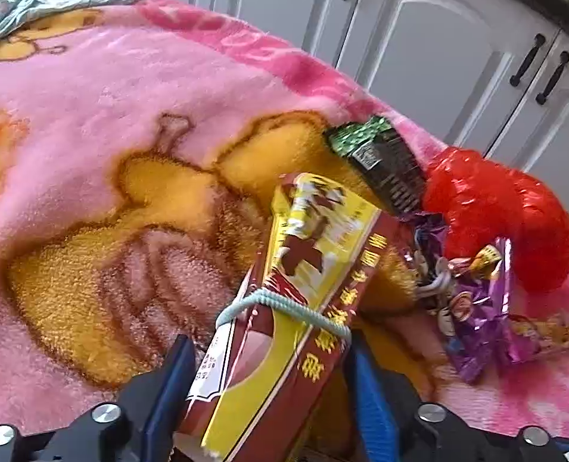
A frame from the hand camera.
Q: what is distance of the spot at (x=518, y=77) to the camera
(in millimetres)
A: about 557 mm
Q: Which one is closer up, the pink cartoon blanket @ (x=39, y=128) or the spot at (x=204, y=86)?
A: the pink cartoon blanket @ (x=39, y=128)
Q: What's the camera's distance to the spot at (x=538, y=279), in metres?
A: about 0.18 m
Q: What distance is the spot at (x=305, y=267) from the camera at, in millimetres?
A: about 115 mm
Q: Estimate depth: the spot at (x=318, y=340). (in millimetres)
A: about 100 mm
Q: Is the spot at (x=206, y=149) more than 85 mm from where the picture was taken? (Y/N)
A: Y
